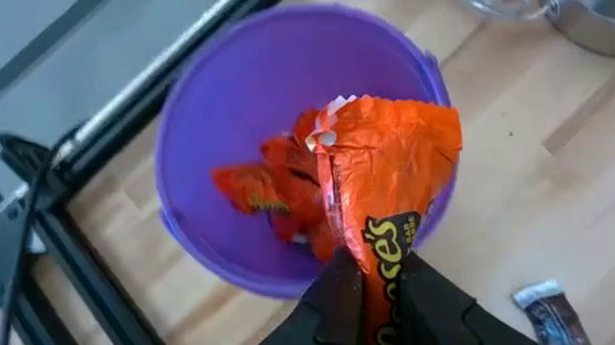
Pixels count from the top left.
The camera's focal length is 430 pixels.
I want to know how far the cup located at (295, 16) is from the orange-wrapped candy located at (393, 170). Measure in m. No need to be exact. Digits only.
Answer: 0.15
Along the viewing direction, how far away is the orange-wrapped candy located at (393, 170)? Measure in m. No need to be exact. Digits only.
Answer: 0.09
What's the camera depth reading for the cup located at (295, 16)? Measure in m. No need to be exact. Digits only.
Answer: 0.23
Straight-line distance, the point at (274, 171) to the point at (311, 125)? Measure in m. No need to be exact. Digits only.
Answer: 0.05
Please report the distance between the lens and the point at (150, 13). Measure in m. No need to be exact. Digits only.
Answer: 1.45
